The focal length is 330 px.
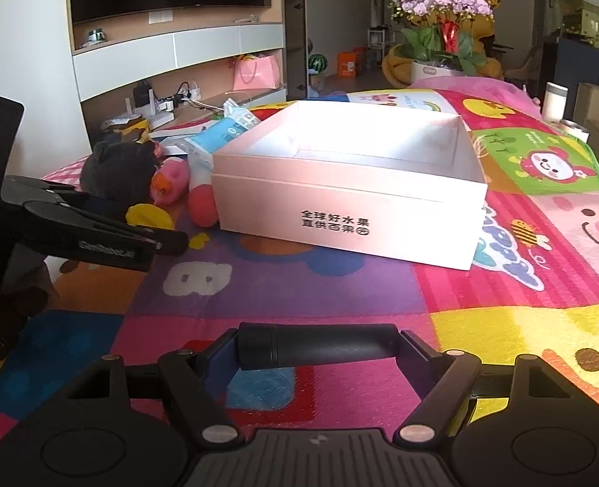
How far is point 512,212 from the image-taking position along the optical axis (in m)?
0.31

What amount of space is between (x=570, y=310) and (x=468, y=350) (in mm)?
111

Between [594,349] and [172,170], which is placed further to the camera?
[172,170]

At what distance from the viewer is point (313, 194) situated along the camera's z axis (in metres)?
0.22

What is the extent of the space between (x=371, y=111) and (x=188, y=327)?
30.3cm

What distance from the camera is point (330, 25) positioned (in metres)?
3.46

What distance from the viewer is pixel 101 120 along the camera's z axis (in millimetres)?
1336

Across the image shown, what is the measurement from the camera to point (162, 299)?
0.21m

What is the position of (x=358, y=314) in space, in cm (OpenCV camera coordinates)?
(3.5, 4.2, 19.4)

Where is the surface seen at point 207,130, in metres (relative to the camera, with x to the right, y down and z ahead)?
(-0.092, -0.112, 0.313)

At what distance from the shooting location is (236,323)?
19.3 cm

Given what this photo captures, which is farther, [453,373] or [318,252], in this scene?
[318,252]

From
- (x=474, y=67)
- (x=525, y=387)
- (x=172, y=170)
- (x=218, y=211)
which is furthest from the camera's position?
(x=474, y=67)

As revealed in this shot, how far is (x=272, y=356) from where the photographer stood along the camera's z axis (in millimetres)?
120

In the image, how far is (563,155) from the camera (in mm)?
395

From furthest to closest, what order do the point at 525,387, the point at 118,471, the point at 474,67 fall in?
the point at 474,67, the point at 525,387, the point at 118,471

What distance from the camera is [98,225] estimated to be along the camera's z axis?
0.17 m

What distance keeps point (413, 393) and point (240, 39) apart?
2.11m

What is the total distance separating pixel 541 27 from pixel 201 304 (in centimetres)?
535.5

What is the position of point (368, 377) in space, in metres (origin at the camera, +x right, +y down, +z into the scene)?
(0.035, 0.068, 0.158)

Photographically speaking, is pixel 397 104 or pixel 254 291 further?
pixel 397 104

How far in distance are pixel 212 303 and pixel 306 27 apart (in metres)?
2.80

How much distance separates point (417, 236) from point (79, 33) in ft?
5.04
